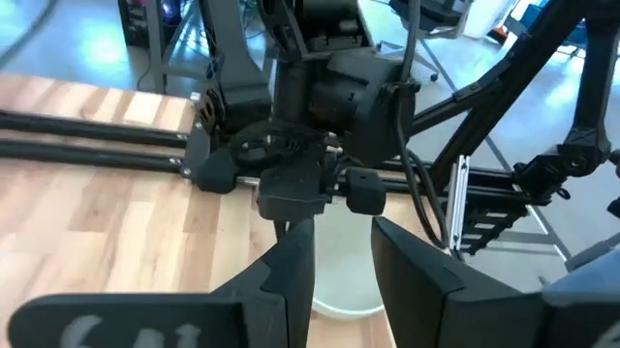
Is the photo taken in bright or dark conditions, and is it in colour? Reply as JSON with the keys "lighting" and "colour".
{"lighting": "bright", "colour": true}
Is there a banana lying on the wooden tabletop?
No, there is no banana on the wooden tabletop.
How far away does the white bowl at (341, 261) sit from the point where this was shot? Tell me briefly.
Estimated at 0.421 m.
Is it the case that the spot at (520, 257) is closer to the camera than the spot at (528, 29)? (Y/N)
N
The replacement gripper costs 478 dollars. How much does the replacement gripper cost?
The replacement gripper costs 478 dollars.
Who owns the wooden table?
Can't tell from the photo.
